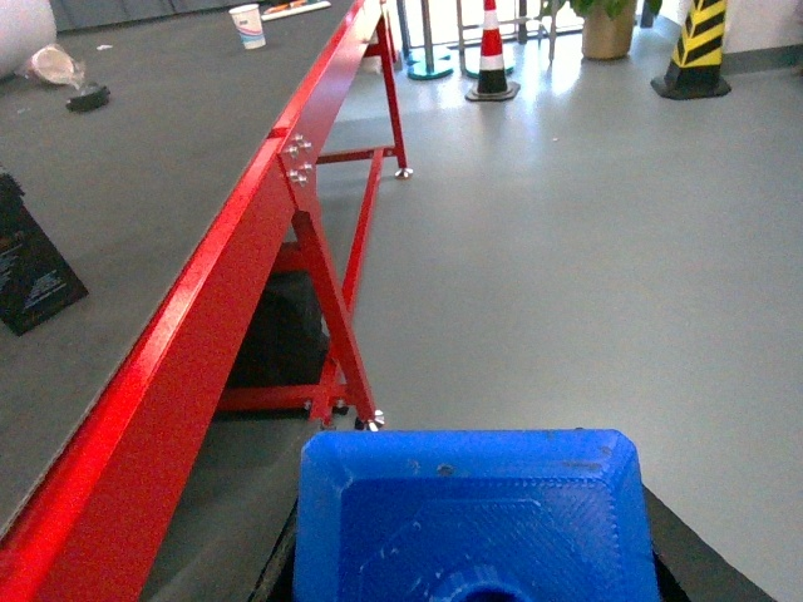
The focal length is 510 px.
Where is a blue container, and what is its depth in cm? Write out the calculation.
Position in the image: (436, 514)
Opposite edges: (299, 516), (645, 516)
Apparent size = 645 − 299 = 346 px
Physical size ≈ 4.4 cm
Distance = focal length × physical size / apparent size = 510 × 4.4 / 346 = 6.5 cm
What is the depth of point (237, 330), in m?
0.577
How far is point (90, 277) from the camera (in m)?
0.532
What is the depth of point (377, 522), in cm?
6.0
